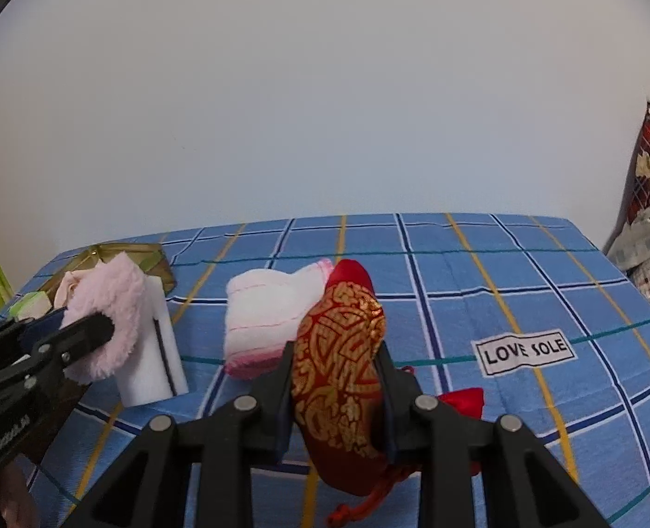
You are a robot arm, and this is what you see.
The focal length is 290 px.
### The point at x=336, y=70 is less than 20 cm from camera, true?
no

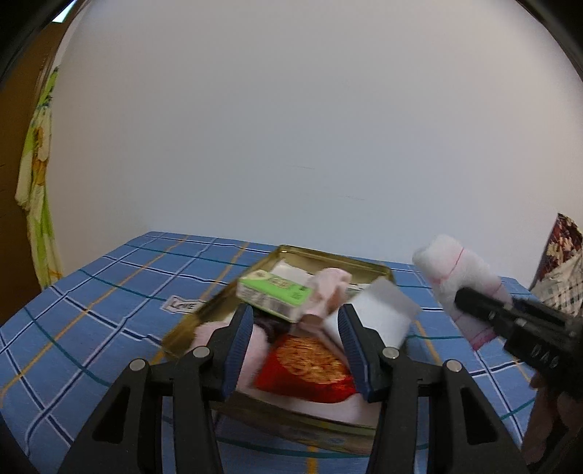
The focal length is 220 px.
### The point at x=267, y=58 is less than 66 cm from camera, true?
yes

